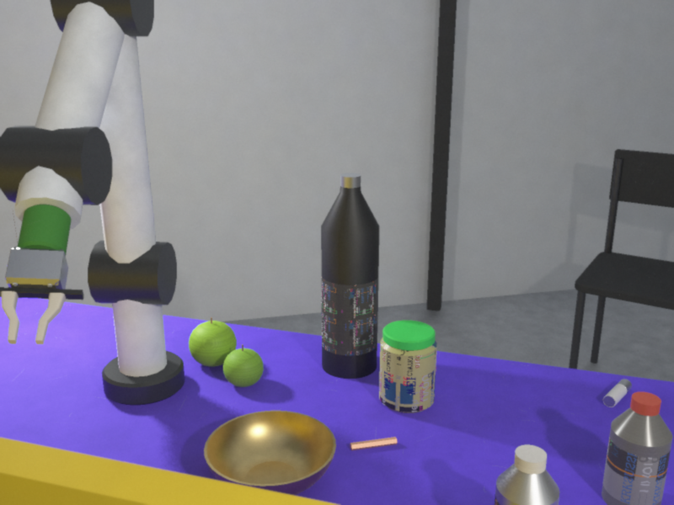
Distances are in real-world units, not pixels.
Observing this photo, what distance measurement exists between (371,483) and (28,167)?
537 millimetres

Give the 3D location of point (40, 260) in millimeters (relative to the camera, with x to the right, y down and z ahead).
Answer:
(-312, 8, 745)

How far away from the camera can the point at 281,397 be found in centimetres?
104.3

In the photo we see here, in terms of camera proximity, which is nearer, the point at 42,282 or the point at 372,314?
the point at 42,282

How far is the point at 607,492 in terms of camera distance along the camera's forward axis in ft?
2.668

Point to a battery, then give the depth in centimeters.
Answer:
[617,393], 102.1 centimeters

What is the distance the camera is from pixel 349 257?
3.392ft

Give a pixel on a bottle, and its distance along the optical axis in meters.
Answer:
[637,454], 0.771 meters

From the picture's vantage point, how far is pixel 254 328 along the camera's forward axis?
1.273 m

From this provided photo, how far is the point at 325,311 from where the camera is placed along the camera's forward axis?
108.4 cm

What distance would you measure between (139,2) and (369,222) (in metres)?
0.425

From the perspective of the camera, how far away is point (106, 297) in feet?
3.252

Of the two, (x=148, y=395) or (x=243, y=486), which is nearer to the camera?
(x=243, y=486)

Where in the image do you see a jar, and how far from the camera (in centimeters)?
[408, 366], 97.2 centimeters

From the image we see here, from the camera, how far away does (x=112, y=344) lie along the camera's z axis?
121.1 cm

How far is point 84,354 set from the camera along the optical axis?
1175 mm

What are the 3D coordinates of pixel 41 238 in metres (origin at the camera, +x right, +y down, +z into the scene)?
(-0.313, -0.015, 0.752)

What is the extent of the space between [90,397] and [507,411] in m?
0.605

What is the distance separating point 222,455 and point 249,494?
63.6 cm
